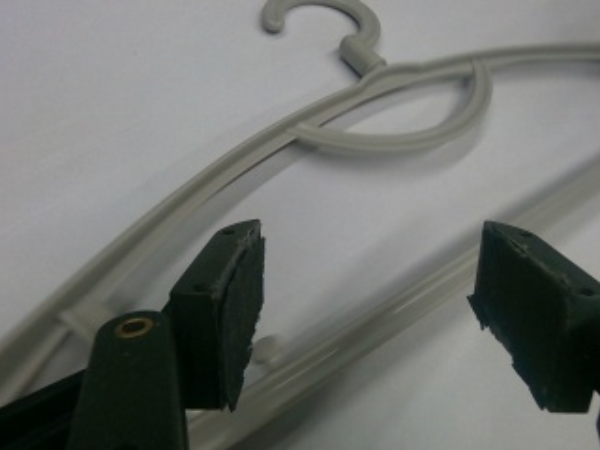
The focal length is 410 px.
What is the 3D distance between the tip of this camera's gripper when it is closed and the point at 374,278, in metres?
0.046

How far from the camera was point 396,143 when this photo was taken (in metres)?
0.190

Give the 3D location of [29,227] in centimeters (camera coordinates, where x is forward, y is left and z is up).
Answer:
(15.4, 9.6, -0.1)

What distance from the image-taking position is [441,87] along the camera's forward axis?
217 millimetres

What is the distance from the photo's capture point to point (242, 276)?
0.084m

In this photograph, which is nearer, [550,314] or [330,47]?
[550,314]

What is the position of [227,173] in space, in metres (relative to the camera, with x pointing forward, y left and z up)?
(0.172, 0.029, 0.021)

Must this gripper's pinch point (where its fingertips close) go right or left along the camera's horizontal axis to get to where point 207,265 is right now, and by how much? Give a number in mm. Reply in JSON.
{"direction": "left", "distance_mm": 37}

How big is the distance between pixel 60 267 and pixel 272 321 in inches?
2.96

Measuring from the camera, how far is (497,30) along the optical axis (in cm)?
25.0

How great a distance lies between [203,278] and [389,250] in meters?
0.103

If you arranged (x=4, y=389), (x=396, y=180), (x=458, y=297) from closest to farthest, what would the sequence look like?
1. (x=4, y=389)
2. (x=458, y=297)
3. (x=396, y=180)

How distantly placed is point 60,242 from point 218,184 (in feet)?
0.194

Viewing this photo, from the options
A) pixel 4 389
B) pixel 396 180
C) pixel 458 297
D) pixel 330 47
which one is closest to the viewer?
pixel 4 389

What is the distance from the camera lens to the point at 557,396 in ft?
0.223

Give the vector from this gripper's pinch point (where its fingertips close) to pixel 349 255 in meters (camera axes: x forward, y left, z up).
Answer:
(0.047, 0.000, -0.005)

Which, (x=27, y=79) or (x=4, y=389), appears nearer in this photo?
(x=4, y=389)

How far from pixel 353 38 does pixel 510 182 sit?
0.379ft

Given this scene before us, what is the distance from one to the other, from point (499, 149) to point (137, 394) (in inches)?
7.79

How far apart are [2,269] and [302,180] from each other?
0.111 m

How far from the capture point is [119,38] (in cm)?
20.8

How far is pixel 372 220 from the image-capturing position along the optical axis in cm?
16.8

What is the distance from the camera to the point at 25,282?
0.144 meters

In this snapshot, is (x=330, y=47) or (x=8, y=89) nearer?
(x=8, y=89)

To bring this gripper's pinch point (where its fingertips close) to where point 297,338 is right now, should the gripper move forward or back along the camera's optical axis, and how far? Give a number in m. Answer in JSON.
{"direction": "forward", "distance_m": 0.029}

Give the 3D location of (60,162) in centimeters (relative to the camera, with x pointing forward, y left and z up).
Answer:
(16.8, 9.4, 2.5)

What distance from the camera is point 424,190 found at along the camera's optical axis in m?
0.179
